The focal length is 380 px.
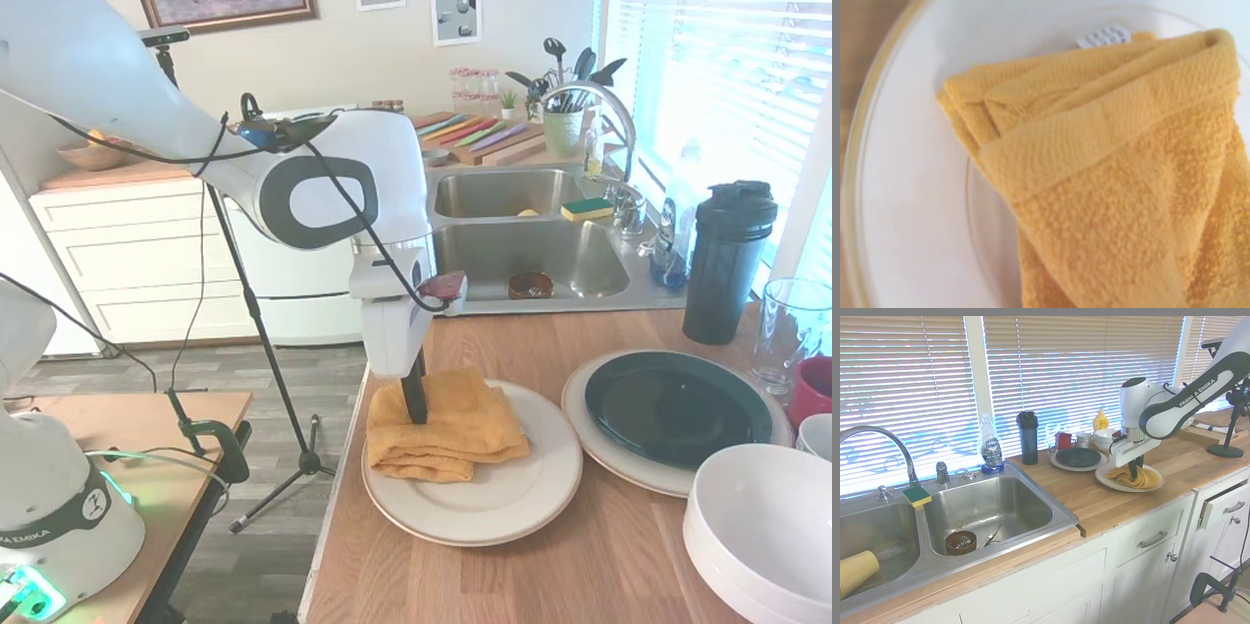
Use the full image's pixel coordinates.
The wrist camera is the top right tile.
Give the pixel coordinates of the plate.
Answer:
(904, 211)

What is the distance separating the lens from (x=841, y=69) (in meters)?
0.16

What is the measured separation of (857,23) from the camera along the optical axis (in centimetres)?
16.6

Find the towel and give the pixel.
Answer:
(1116, 192)
